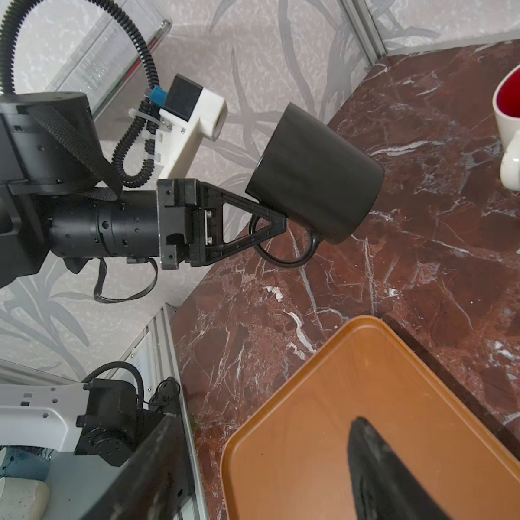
fingertip-to-orange tray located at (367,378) lateral offset	Right by 118 mm.
the orange tray approach depth from fingertips	164 mm.
